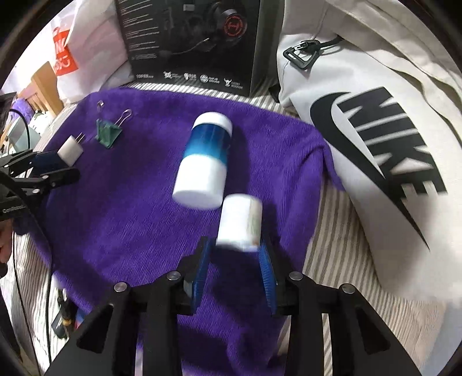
The real width of the small white bottle at (239, 222) is roughly 2.7 cm.
By my estimate, the blue-and-white bottle at (206, 161) is 11.8 cm from the camera.
The small white bottle at (239, 222) has a depth from the camera of 10.8 cm.
The blue-and-white bottle at (206, 161) and the grey Nike bag at (375, 130) are 12.0 cm apart.
